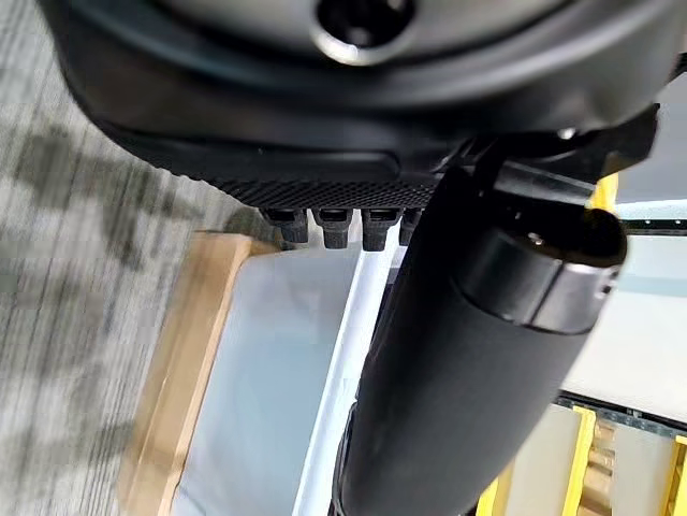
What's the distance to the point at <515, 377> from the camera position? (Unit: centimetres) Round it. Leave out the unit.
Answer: 7
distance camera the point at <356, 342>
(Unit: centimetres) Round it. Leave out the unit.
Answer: 33
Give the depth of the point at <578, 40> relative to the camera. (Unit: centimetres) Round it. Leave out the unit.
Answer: 4
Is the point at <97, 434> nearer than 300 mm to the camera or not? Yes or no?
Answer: No.
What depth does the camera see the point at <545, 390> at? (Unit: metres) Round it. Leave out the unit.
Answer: 0.07
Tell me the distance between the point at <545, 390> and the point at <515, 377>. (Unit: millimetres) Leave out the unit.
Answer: 9
